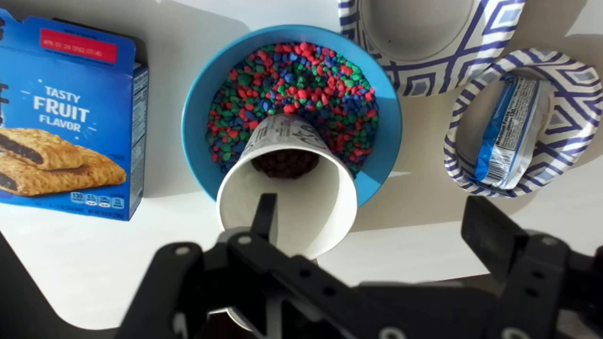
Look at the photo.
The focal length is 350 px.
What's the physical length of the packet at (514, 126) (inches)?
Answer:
4 inches
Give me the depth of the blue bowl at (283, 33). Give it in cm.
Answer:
25 centimetres
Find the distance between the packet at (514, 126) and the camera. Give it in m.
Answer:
0.33 metres
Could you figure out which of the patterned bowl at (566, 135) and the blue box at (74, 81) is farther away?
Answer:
the patterned bowl
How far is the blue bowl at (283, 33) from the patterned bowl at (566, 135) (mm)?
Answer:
299 millimetres
